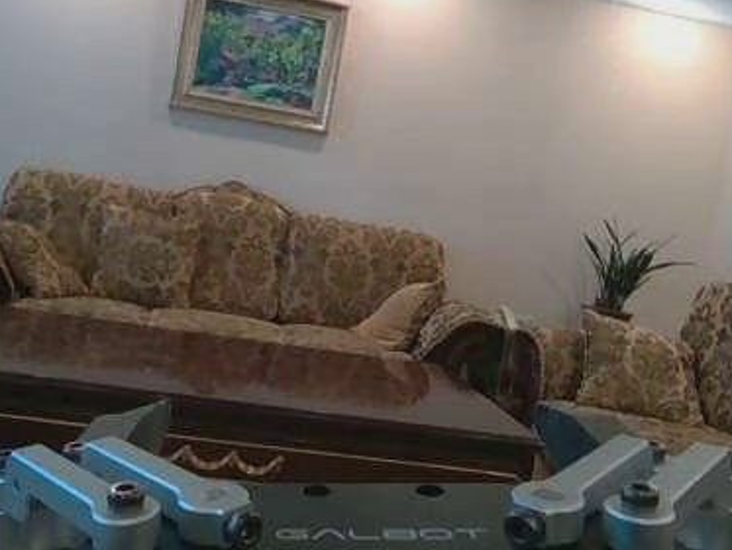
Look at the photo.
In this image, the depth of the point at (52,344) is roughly 2.01 m.
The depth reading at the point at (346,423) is 1.83 m.
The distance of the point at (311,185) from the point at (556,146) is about 1.33 m.
